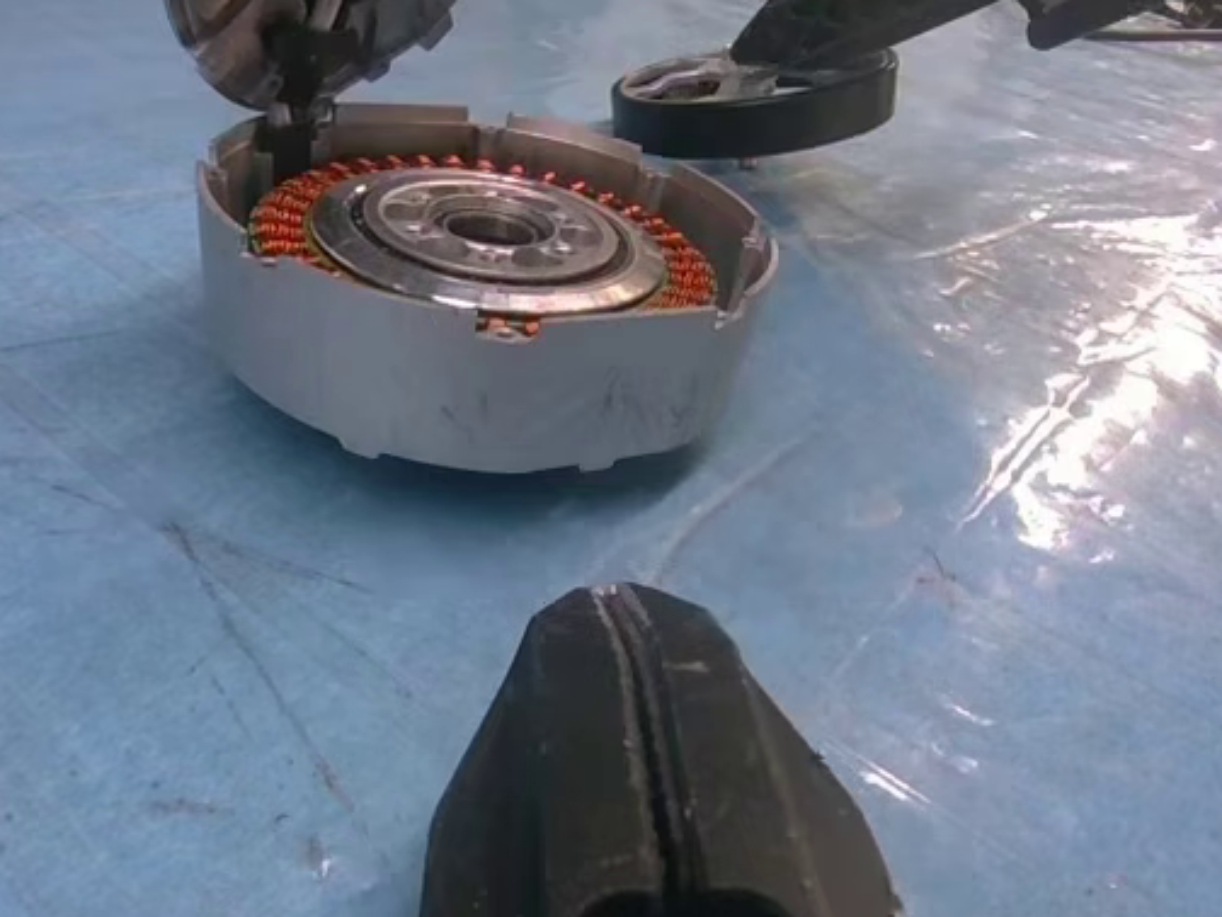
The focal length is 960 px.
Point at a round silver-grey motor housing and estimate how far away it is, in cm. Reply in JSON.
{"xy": [379, 352], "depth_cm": 12.6}
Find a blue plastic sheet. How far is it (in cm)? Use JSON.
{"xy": [115, 673], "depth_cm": 11.2}
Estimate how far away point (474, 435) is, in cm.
13.3
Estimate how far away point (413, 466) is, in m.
0.152
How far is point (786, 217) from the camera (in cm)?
26.3
